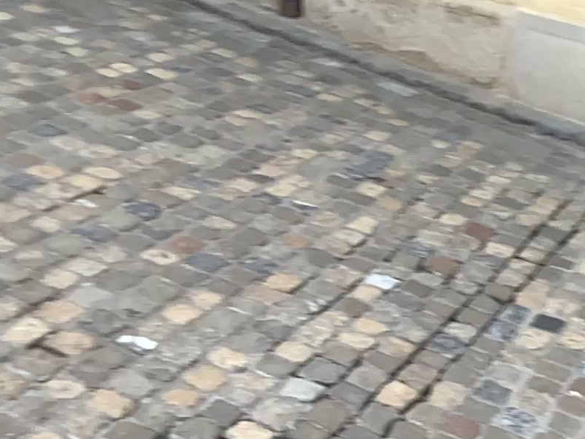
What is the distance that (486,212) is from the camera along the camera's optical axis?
362 cm

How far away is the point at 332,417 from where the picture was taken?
248cm

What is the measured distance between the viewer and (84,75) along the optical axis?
423 cm

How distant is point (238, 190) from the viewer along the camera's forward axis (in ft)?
11.5

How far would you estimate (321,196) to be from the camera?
355 centimetres

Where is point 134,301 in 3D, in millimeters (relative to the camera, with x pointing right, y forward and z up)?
(-373, 2813, -195)

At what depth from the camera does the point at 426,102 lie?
4.57 m

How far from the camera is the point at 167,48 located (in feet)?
15.4

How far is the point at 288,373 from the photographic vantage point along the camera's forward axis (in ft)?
8.59

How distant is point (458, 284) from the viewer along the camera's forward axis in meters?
3.14
